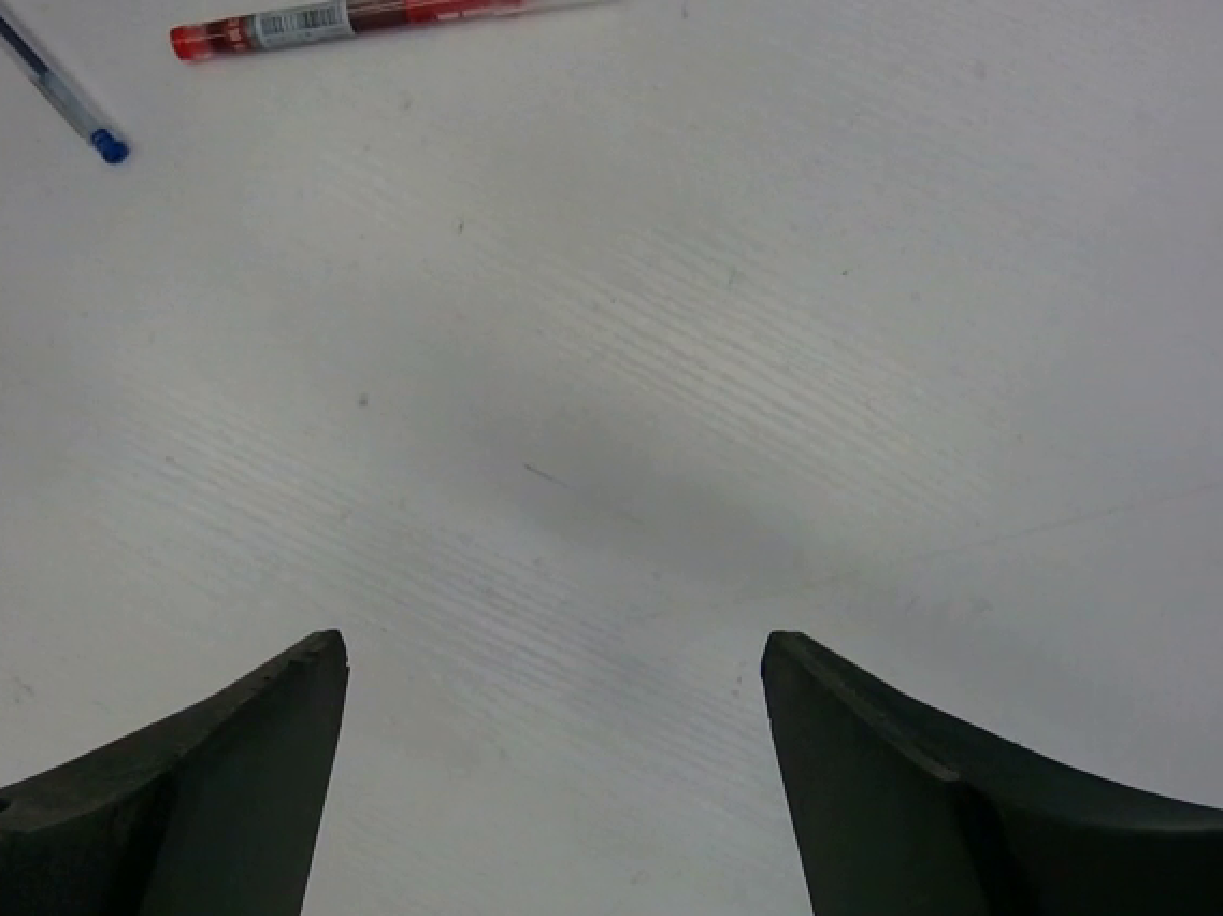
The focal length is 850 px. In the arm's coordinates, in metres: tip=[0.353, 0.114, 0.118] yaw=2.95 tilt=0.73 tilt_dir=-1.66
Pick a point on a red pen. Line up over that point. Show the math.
Red pen: at (282, 31)
Where the gripper would land: (595, 547)
Gap right in the picture: about -0.095 m
Gap up in the picture: about 0.163 m
Picture right, in the arm's axes = (cos(yaw), sin(yaw)) = (cos(2.95), sin(2.95)) = (-0.982, 0.190)
Picture up, in the arm's axes = (-sin(yaw), cos(yaw)) = (-0.190, -0.982)
Move = gap right * picture right + gap up * picture up = -0.095 * (-0.982, 0.190) + 0.163 * (-0.190, -0.982) = (0.062, -0.178) m
Goal = tip + move = (0.353, 0.114) + (0.062, -0.178) = (0.415, -0.064) m
Distance to move = sqrt(0.062^2 + (-0.178)^2) = 0.188 m
Lined up before moving (within 0.02 m)? 0.188 >= 0.02, so no
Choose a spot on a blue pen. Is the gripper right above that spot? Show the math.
Blue pen: at (82, 117)
Where the gripper would land: (595, 547)
Gap right in the picture: about -0.166 m
Gap up in the picture: about 0.142 m
Picture right, in the arm's axes = (cos(yaw), sin(yaw)) = (cos(2.95), sin(2.95)) = (-0.982, 0.190)
Picture up, in the arm's axes = (-sin(yaw), cos(yaw)) = (-0.190, -0.982)
Move = gap right * picture right + gap up * picture up = -0.166 * (-0.982, 0.190) + 0.142 * (-0.190, -0.982) = (0.136, -0.171) m
Goal = tip + move = (0.353, 0.114) + (0.136, -0.171) = (0.489, -0.057) m
Distance to move = sqrt(0.136^2 + (-0.171)^2) = 0.218 m
Lined up (within 0.02 m)? 0.218 >= 0.02, so no
